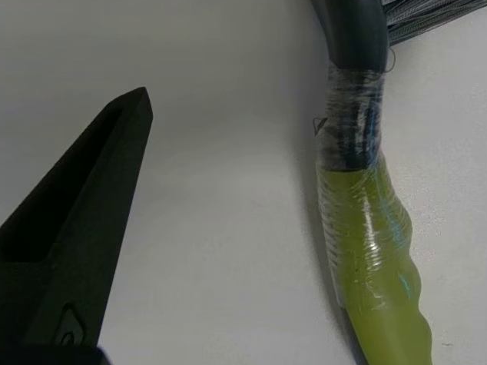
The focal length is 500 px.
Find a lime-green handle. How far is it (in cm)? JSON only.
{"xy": [363, 213], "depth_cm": 15.3}
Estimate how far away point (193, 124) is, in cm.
17.4
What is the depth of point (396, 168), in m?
0.18
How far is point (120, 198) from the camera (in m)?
0.10
